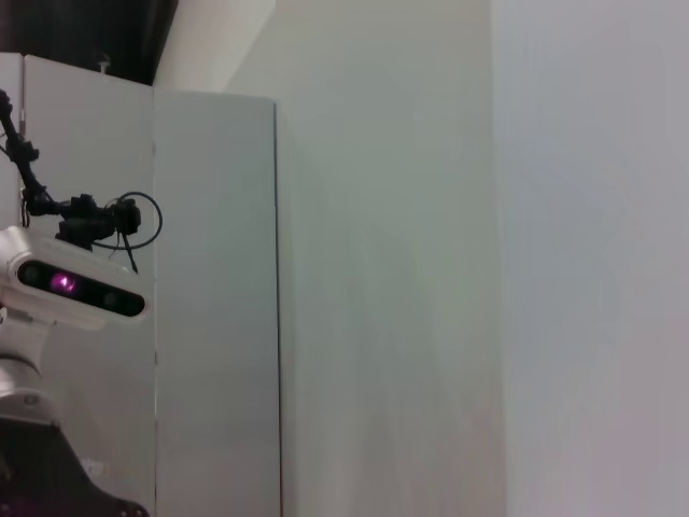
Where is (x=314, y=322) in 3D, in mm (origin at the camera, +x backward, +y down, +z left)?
(-1555, 147, 89)

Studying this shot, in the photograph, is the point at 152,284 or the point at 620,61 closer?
the point at 620,61

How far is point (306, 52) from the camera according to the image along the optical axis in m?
1.662

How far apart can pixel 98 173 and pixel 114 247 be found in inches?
8.08

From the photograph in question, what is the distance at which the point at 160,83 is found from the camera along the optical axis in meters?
3.437

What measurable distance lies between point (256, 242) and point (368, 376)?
59.8 cm

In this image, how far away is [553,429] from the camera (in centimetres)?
65.5

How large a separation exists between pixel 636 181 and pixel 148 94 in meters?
1.438

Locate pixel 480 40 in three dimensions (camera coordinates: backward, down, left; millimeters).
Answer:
(-1022, -344, -201)

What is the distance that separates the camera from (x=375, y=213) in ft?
4.316

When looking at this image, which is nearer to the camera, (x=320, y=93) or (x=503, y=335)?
(x=503, y=335)

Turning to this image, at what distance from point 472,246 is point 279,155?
90.6 centimetres

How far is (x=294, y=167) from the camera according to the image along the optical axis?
67.01 inches

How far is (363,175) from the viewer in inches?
53.68

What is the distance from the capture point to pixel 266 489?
1698 mm

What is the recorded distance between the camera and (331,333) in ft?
4.844

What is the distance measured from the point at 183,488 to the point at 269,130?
37.96 inches

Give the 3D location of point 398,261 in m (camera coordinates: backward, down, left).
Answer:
(-1.228, 0.000, -0.089)

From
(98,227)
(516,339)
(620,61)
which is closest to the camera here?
(620,61)

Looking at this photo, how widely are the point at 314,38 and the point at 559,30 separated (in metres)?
1.053

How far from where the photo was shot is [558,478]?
64.9 cm

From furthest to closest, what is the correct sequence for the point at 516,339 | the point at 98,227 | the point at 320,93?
the point at 320,93 → the point at 98,227 → the point at 516,339

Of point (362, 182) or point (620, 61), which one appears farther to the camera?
point (362, 182)
